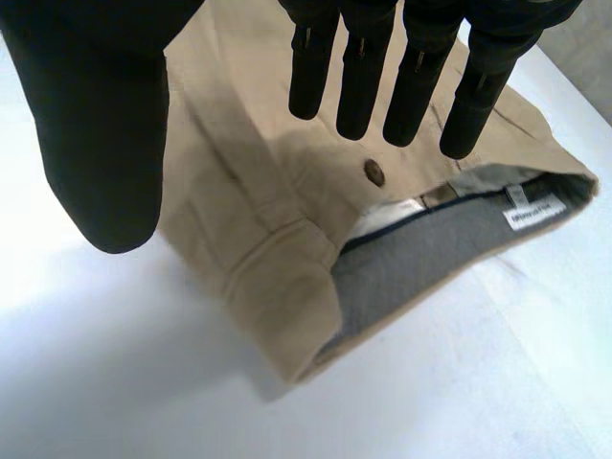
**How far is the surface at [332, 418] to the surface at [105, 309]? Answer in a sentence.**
The distance from the surface at [332, 418] to the surface at [105, 309] is 10.5 cm.

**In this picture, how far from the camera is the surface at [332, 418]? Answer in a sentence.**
The surface at [332, 418] has a depth from the camera of 16.4 cm.

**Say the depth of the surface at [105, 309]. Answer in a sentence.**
The camera's distance to the surface at [105, 309] comes out to 14.8 cm.

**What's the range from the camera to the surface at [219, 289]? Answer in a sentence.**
The distance between the lens and the surface at [219, 289] is 16.6 cm.

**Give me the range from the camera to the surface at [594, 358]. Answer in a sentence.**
The camera's distance to the surface at [594, 358] comes out to 26.3 cm.

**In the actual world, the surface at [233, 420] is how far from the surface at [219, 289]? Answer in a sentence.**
Going straight from the surface at [233, 420] to the surface at [219, 289] covers 5.3 cm.

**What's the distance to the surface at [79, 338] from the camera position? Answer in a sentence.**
From the lens, the surface at [79, 338] is about 14.0 cm away.

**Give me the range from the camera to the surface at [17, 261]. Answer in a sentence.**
Relative to the camera, the surface at [17, 261] sits at a depth of 14.4 cm.

